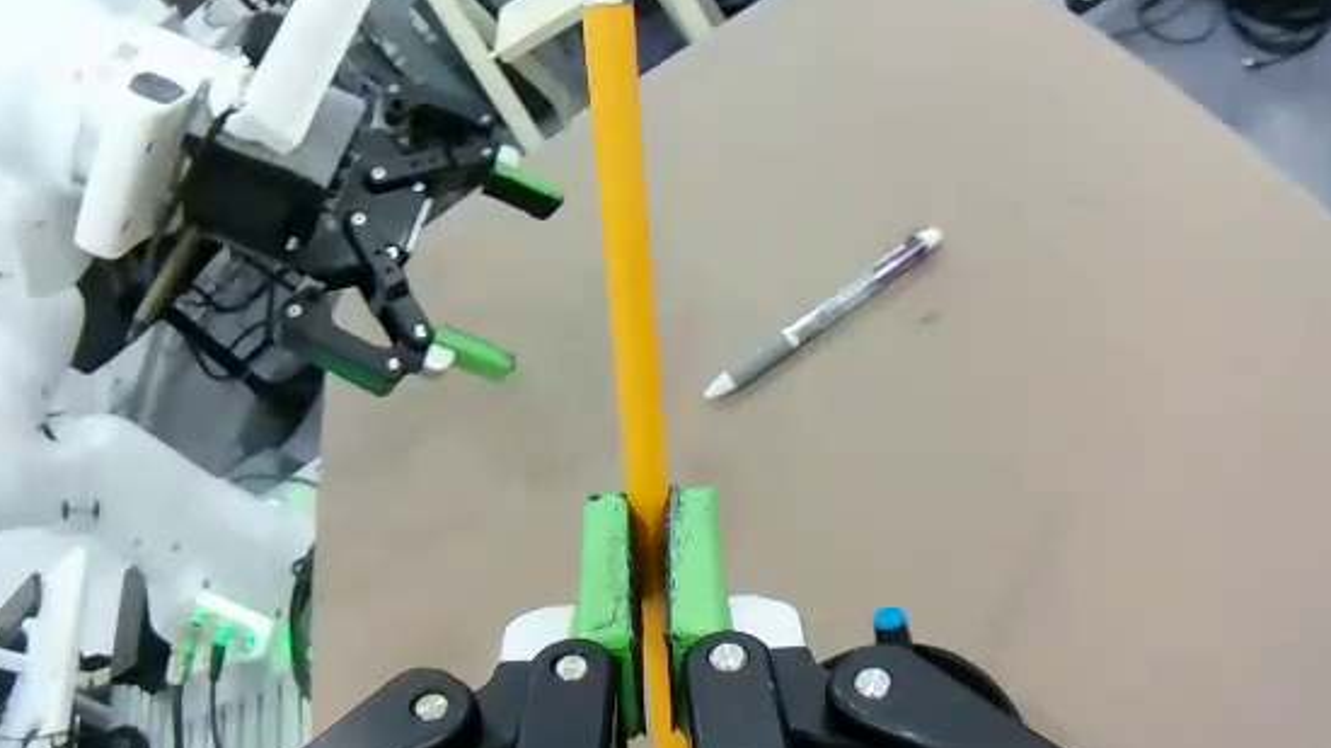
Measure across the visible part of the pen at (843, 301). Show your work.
Physical size ≈ 14.0 cm
Opposite edges: (708, 399), (938, 233)
Size in the image = √((938 − 708)² + (399 − 233)²) = 284 px
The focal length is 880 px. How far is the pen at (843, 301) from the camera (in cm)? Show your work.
Depth = focal length × physical size / size in the image = 880 × 14.0 / 284 = 43.4 cm
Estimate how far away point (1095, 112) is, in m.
0.411
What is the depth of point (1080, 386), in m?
0.336
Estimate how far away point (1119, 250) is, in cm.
35.9
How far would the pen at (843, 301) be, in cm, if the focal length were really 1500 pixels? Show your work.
Depth = focal length × physical size / size in the image = 1500 × 14.0 / 284 = 73.9 cm
